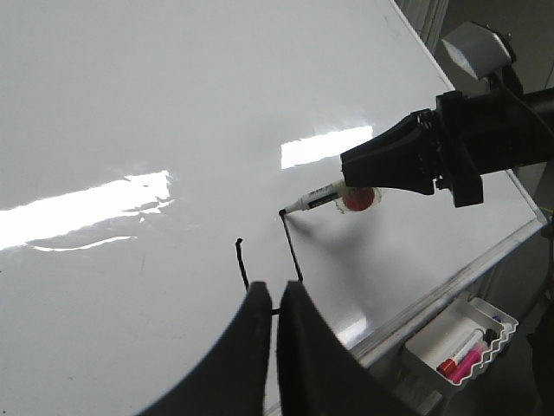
Operator: What's the z-distance of the point at 137,302 from the camera?
Robot: approximately 27.2 centimeters
Operator: Report the point-to-point distance between the point at 344,119 and the point at 259,246.
Robot: approximately 24.9 centimeters
Operator: The point at 282,357 and the point at 344,119: which is further from the camera?
Robot: the point at 344,119
Operator: distance from camera to the point at 277,141?
Robot: approximately 43.7 centimeters
Operator: So how far away from us is the point at 259,246 in this picture?
Robot: approximately 35.3 centimeters
Operator: Checking: how far is the point at 177,132 from my camera right now?
Robot: approximately 36.2 centimeters
Operator: Say the depth of the point at 93,22.
Robot: approximately 36.8 centimeters
